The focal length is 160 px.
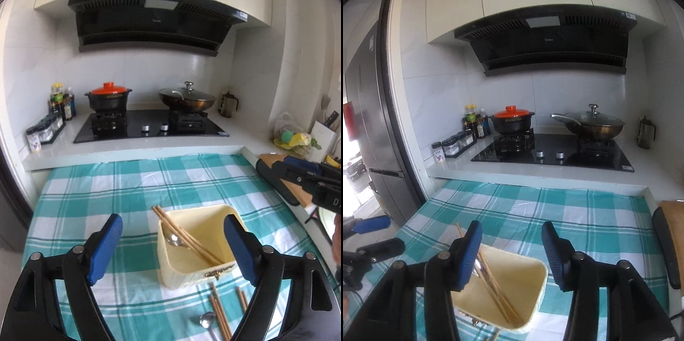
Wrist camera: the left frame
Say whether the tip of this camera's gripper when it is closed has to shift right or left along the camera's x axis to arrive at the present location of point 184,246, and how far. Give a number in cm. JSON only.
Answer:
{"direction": "right", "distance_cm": 3.0}

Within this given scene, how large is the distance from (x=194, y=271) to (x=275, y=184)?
0.45 metres

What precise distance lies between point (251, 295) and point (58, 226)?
523 mm

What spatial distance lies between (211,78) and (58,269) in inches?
49.62

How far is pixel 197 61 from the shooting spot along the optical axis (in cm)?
93.5

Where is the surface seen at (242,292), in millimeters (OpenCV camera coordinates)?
(160, 271, 259)

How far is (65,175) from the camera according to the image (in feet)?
1.69

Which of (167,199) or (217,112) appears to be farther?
(217,112)

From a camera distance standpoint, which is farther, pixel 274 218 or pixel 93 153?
pixel 93 153

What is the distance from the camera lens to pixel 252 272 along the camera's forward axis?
0.224ft

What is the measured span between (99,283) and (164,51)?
1.18 metres

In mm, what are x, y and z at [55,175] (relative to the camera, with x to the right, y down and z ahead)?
(-445, 16, 511)

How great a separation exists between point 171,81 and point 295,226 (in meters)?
1.07

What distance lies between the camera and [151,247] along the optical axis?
351 mm

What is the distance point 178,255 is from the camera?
0.33m

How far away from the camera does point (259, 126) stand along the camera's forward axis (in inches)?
33.69

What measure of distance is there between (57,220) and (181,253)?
1.166 feet

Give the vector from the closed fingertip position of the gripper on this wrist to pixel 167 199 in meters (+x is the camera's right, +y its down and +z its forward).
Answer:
(-0.011, 0.048, 0.353)

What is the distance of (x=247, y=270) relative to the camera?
2.93 inches

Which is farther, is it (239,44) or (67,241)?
(239,44)

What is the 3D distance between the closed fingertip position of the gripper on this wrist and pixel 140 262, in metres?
0.26

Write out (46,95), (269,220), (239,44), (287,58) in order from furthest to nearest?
(239,44) > (46,95) > (287,58) > (269,220)

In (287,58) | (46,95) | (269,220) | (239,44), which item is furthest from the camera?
(239,44)

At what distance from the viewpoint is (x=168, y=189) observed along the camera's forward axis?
20.37 inches

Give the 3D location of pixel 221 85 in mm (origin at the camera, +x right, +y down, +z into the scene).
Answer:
(383, -647, 1071)

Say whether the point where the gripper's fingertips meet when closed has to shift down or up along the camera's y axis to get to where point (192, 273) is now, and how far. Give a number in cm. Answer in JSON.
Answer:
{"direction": "down", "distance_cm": 11.4}

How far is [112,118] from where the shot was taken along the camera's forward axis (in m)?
0.75
